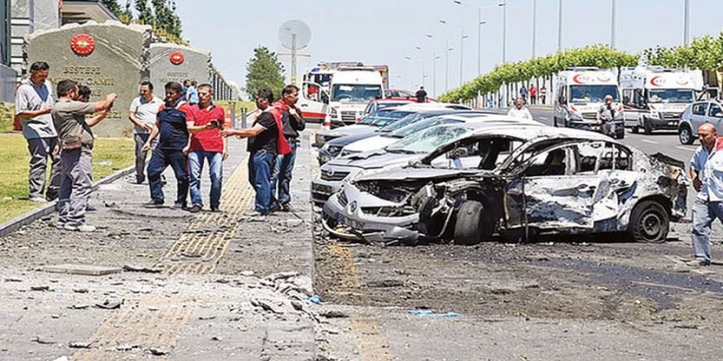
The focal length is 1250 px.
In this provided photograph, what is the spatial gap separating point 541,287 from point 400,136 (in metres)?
10.2

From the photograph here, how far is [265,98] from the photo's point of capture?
1628 centimetres

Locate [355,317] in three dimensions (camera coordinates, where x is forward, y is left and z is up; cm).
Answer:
(969, 5, -106)

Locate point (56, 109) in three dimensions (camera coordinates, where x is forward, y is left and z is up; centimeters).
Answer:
(1382, 337, 78)

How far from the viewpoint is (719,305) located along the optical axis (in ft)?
35.1

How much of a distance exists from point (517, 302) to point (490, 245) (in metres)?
3.85

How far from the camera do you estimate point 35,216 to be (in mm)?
14695

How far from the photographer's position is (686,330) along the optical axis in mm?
9500

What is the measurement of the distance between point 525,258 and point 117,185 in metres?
8.63

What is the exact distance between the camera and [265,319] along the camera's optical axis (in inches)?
350

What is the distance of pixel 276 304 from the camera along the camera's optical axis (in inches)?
375

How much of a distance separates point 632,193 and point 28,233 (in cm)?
705

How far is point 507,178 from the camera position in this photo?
14703 millimetres

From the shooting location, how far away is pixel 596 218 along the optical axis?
48.9ft

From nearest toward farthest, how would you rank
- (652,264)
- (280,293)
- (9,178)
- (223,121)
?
1. (280,293)
2. (652,264)
3. (223,121)
4. (9,178)

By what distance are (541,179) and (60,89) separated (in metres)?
5.67

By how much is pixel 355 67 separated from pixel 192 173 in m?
34.0

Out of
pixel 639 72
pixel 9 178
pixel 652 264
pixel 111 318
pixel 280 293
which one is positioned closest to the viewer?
pixel 111 318

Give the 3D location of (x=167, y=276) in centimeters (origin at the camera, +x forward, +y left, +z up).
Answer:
(1102, 171, -84)

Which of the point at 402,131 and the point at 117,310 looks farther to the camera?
the point at 402,131

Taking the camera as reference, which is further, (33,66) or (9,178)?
(9,178)

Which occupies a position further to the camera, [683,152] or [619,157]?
[683,152]

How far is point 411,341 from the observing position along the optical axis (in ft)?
28.5
